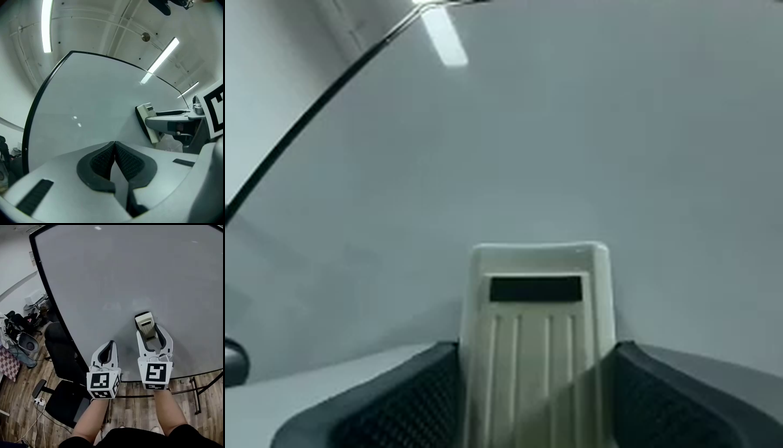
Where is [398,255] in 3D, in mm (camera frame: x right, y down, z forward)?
(-62, 19, 191)

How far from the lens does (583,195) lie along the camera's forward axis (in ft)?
0.570

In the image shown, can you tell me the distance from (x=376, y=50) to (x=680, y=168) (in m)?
0.375

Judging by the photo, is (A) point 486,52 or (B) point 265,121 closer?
(A) point 486,52

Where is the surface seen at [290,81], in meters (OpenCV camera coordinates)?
(-1.504, -0.936, 1.952)

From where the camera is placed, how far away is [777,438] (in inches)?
1.69

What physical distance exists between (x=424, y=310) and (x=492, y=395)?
7.7cm

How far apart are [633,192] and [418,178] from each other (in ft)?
0.461

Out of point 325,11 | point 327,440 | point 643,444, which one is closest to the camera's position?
point 327,440

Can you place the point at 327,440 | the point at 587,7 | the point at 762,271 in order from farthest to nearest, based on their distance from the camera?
the point at 587,7 → the point at 762,271 → the point at 327,440

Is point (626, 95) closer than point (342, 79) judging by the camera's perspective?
Yes

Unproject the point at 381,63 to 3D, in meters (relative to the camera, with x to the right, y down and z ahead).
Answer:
(-0.144, -0.177, 0.336)

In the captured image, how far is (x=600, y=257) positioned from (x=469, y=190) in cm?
11.5

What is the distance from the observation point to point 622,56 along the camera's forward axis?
22.2 centimetres

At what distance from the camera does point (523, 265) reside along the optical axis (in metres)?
0.106

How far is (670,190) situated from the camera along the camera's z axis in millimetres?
158

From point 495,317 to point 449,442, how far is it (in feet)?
0.151

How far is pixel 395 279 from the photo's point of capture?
0.599 feet

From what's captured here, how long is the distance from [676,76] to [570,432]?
0.223 m

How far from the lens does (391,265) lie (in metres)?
0.188

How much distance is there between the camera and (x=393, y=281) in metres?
0.183

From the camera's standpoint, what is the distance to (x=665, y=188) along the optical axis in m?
0.159

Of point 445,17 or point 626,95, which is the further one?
point 445,17
